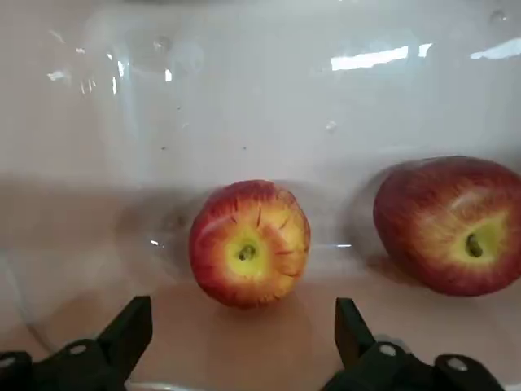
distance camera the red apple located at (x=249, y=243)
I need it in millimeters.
159 mm

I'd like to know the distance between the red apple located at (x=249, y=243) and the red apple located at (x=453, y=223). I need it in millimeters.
100 mm

